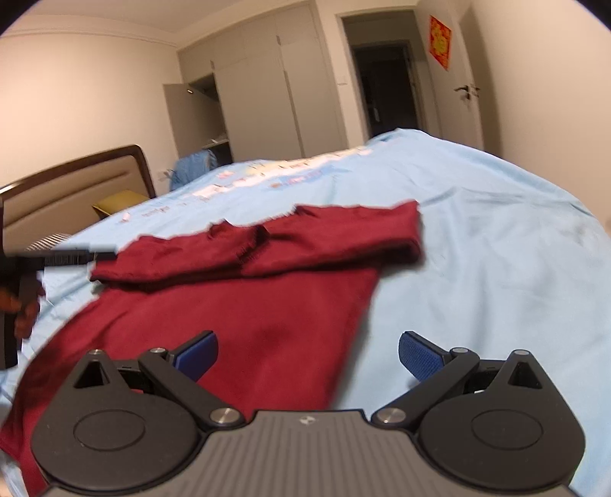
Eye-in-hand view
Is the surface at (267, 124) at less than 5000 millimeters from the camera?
Yes.

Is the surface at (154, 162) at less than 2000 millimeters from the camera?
No.

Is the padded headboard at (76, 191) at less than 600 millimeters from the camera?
No.

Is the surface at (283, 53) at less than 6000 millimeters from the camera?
Yes.

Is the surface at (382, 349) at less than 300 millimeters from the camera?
Yes.

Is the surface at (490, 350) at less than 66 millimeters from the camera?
No.

